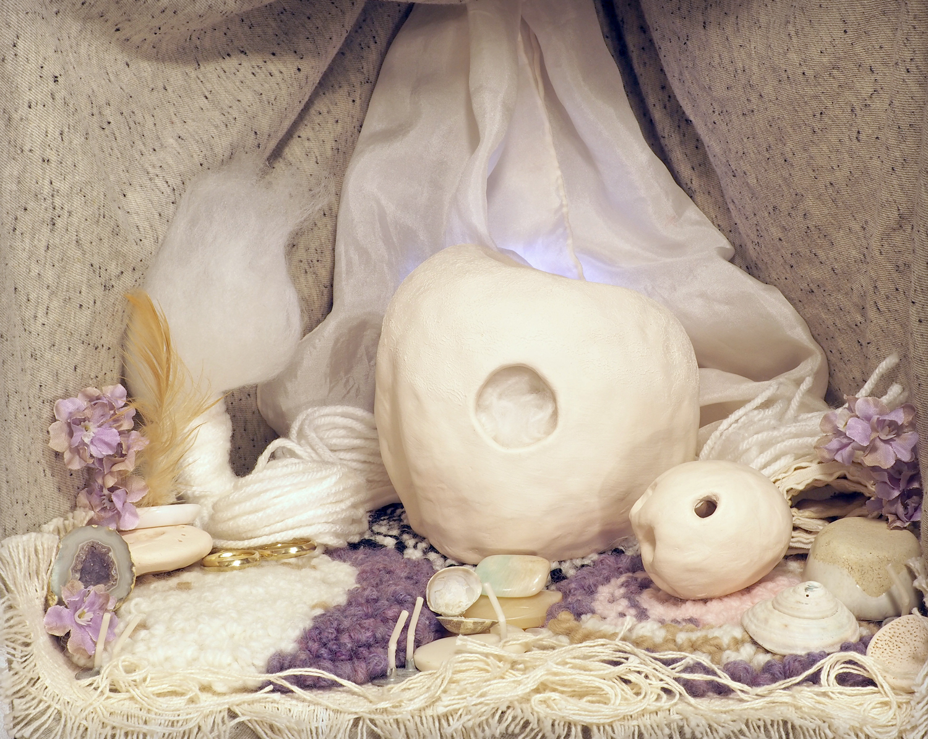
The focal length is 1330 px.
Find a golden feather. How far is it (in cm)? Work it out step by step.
Position in the image: (161, 397)
Edges: (146, 293), (174, 501)
Size in the image = sqrt((174 - 146)^2 + (501 - 293)^2) = 210 px
Real size: about 10.3 cm
Distance from the camera = focal length * real size / size in the image = 1330 * 10.3 / 210 = 65.2 cm
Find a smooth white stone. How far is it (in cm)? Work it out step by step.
Position in the image: (865, 566)
Edges: (816, 536), (918, 601)
Size in the image = sqrt((918 - 816)^2 + (601 - 536)^2) = 121 px
Real size: about 5.3 cm
Distance from the camera = focal length * real size / size in the image = 1330 * 5.3 / 121 = 58.3 cm
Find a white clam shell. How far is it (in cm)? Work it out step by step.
Position in the image: (801, 621)
Edges: (742, 622), (857, 619)
Size in the image = sqrt((857 - 742)^2 + (622 - 619)^2) = 115 px
Real size: about 4.8 cm
Distance from the camera = focal length * real size / size in the image = 1330 * 4.8 / 115 = 55.5 cm
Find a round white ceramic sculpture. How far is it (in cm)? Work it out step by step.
Position in the image: (528, 406)
Edges: (378, 373), (695, 442)
Size in the image = sqrt((695 - 378)^2 + (442 - 373)^2) = 324 px
Real size: about 15.3 cm
Distance from the camera = focal length * real size / size in the image = 1330 * 15.3 / 324 = 62.8 cm
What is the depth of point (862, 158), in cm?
65.5
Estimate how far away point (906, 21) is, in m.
0.611
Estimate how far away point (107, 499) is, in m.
0.631
